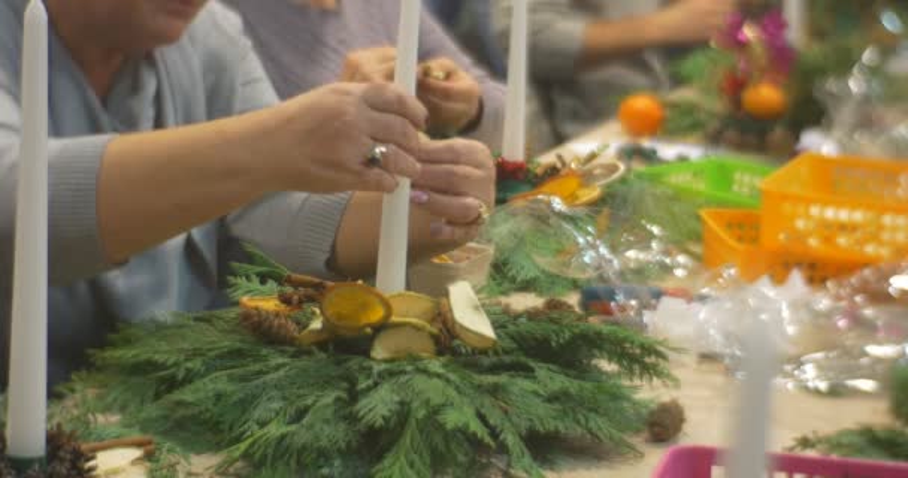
Based on the photo, the length of the dried orange slice at column 556, row 187 is estimated at 0.08 m.
Based on the photo, the length of the pine cone at column 271, row 327 is estimated at 0.05 m.
Of the pine cone at column 271, row 327 and the dried orange slice at column 556, row 187, the one in front from the camera's view is the pine cone.
The camera is separated from the orange plastic crate at column 757, row 259 by 2.34 m.
